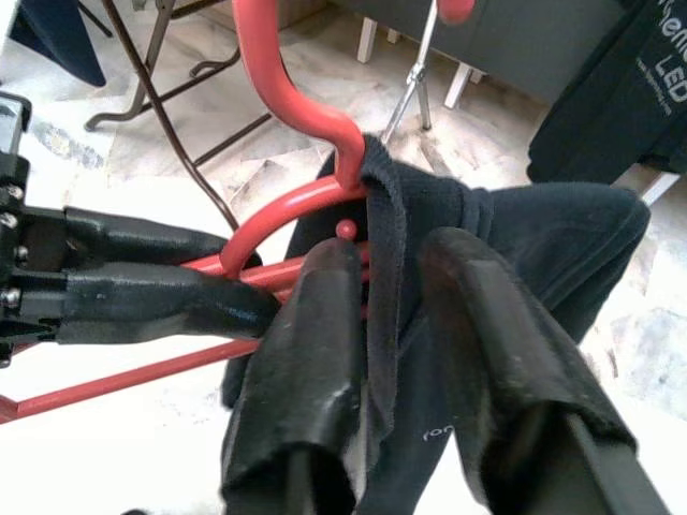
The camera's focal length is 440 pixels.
- distance from camera to the point at (x=424, y=156)? Answer in cm.
- 131.2 cm
- Where in the image do you see a hook, and how far from the camera (in cm)?
- (x=280, y=75), 9.1 cm
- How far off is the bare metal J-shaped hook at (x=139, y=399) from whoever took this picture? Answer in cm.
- The camera can't see the bare metal J-shaped hook from here.
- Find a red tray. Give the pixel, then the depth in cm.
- I don't see the red tray anywhere in the frame.
- Quick sanity check: the point at (x=610, y=69) more than 50 cm out from the camera?
- Yep
